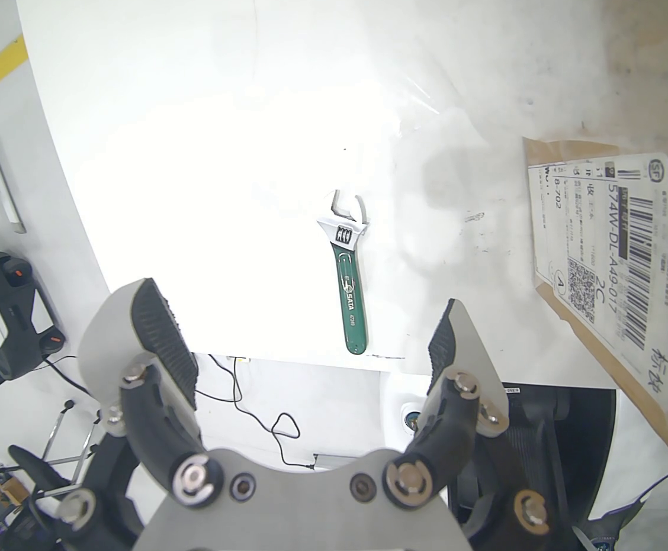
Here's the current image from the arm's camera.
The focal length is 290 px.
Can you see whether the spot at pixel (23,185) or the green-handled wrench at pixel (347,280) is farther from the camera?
The spot at pixel (23,185)
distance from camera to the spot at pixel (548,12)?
~0.169 m
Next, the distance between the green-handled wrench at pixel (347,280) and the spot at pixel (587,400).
~0.678 m
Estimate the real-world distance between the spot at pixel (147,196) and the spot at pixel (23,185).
~1.570 m
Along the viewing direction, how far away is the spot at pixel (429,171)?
~0.216 m
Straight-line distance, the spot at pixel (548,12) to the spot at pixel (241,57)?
~0.207 m
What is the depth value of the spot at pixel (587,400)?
~0.597 m
